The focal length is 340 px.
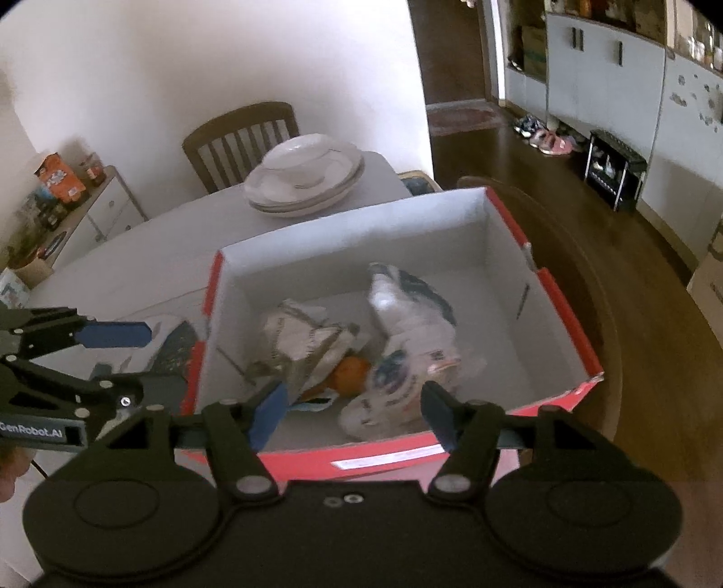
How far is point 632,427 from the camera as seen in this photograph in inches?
31.08

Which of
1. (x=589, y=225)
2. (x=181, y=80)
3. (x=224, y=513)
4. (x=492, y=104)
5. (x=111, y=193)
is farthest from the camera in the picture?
(x=492, y=104)

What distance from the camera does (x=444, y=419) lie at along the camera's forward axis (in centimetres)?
10.1

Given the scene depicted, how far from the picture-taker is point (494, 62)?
2.114 metres

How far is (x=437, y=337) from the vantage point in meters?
0.216

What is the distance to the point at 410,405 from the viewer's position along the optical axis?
0.673 ft

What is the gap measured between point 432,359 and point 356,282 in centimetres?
19.2

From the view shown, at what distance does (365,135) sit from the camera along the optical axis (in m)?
1.215

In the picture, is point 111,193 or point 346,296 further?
point 111,193

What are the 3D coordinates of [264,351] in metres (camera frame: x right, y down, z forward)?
(-0.081, 0.038, 0.292)

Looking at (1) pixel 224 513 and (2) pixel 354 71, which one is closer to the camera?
(1) pixel 224 513

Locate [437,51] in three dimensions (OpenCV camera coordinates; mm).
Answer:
(688, -2153, 2137)

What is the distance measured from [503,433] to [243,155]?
132.9 centimetres

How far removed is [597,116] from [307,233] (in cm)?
213.5

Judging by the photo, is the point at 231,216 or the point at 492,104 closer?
the point at 231,216

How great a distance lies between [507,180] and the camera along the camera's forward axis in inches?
67.52

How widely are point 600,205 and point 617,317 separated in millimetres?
792

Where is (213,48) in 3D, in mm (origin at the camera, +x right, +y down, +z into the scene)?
(-490, -906, 829)

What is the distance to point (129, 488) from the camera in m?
0.046

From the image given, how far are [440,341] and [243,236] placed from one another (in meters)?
0.405

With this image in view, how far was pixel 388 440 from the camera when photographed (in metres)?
0.171

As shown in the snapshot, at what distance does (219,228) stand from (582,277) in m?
0.551

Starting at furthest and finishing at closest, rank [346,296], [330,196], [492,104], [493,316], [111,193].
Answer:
[492,104], [111,193], [330,196], [346,296], [493,316]
